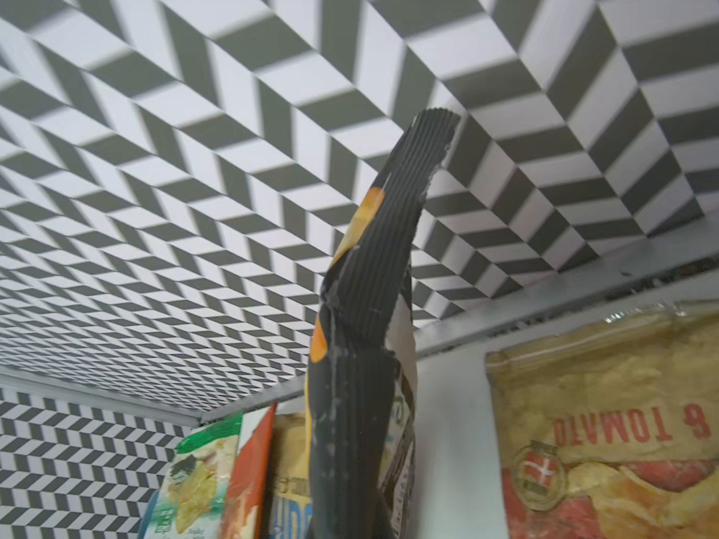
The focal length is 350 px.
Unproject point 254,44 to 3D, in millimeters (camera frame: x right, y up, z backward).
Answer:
(-38, 74, -129)

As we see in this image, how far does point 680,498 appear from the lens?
15.0cm

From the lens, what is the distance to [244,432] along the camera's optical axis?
45.8cm

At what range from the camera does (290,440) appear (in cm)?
31.4

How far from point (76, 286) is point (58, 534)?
550 millimetres

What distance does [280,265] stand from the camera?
0.24 metres

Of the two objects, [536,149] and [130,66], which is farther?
[536,149]

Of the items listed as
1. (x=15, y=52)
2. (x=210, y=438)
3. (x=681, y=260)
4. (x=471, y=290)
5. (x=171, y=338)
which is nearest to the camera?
(x=15, y=52)

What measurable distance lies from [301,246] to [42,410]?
0.70 m

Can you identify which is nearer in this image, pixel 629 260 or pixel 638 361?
pixel 638 361

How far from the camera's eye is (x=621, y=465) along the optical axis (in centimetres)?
16.6

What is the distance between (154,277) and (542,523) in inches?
11.61

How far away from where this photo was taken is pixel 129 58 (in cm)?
13.3

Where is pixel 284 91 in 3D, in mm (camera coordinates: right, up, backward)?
(-30, 65, -142)

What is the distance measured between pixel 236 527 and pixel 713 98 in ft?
1.37

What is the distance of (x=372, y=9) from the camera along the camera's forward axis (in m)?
0.12

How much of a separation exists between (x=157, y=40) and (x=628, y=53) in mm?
159

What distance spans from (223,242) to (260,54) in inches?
4.79

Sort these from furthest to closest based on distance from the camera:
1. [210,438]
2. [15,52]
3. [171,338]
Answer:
[210,438] → [171,338] → [15,52]

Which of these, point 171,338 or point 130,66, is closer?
point 130,66

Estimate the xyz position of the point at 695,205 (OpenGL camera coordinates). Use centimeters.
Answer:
(15.3, 2.7, -18.2)

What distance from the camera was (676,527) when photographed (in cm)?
14.6

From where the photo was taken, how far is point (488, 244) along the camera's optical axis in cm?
21.1
